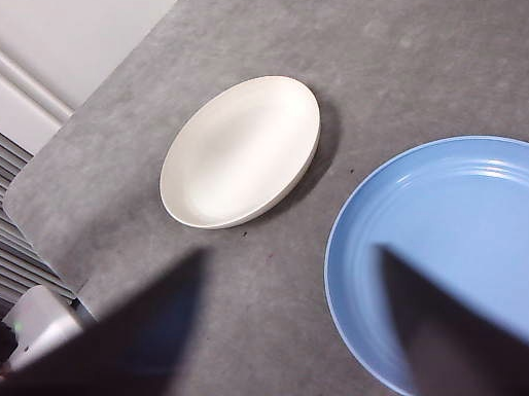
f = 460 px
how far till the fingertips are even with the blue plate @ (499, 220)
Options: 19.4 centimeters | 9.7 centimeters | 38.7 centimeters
19.4 centimeters

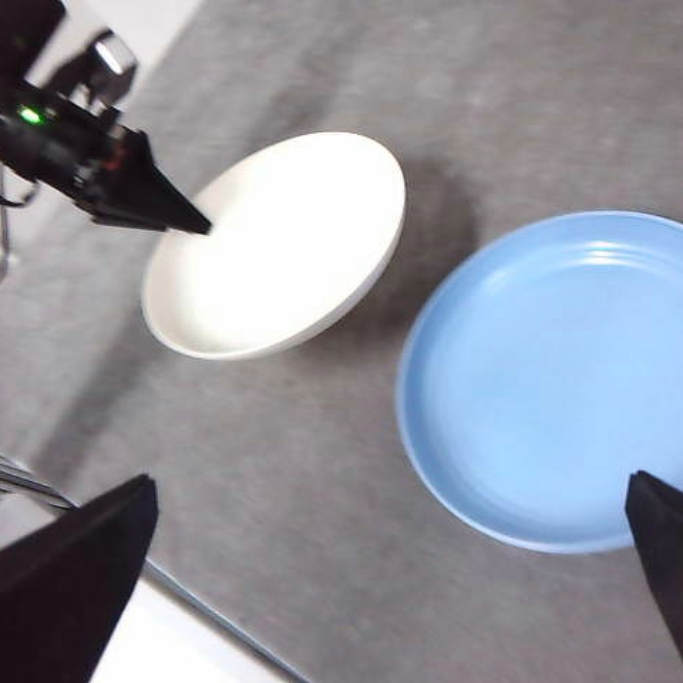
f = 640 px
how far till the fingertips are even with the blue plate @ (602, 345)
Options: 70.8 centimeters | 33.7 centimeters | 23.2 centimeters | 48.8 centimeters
23.2 centimeters

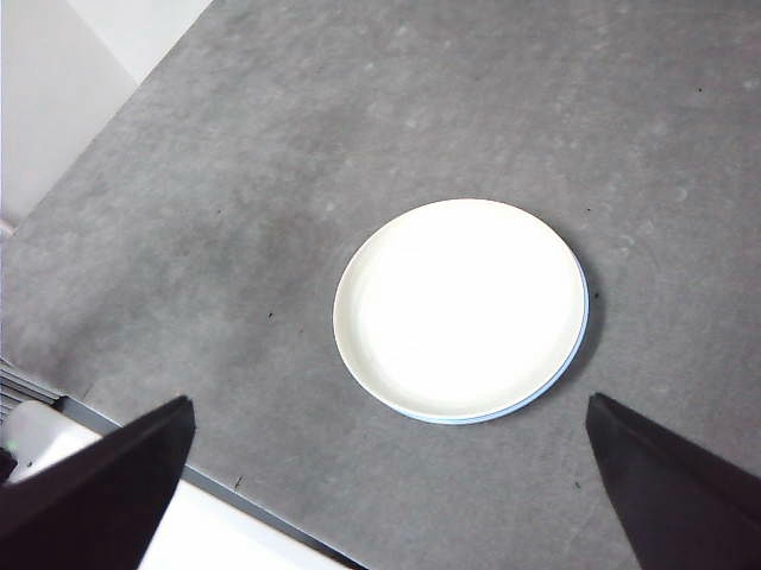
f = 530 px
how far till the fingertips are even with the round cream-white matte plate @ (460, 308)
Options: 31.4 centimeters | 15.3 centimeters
31.4 centimeters

